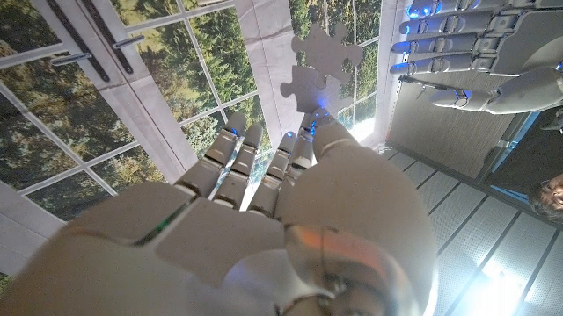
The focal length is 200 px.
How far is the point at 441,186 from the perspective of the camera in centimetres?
177.4

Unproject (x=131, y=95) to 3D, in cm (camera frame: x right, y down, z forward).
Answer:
(-33.2, -14.0, 42.6)

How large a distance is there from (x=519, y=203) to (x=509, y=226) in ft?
0.683

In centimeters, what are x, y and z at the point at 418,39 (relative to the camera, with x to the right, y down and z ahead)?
(18.4, -16.1, 27.2)

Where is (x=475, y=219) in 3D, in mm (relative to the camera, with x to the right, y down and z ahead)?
(1481, 389, 1531)

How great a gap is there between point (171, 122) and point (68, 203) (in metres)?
0.289

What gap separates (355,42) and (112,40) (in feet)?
2.237

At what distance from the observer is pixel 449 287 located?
1.267 m

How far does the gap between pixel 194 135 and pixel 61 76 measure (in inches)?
9.97

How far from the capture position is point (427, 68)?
27.3 cm

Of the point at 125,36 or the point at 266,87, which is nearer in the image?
the point at 125,36

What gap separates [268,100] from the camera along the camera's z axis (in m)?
0.606

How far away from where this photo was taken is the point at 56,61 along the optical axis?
0.352 metres

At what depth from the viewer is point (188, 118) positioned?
1.684 ft

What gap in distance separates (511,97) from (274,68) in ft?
1.598

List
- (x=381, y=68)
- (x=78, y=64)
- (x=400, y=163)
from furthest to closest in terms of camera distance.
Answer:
(x=400, y=163), (x=381, y=68), (x=78, y=64)

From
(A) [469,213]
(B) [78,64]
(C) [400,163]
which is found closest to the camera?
(B) [78,64]

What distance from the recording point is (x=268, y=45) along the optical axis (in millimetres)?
534

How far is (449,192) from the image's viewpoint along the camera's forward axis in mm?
1719

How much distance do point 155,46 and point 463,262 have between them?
1.957 meters

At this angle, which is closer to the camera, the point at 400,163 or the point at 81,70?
the point at 81,70

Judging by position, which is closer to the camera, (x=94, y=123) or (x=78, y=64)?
(x=78, y=64)

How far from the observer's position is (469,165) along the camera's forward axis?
1.669 metres
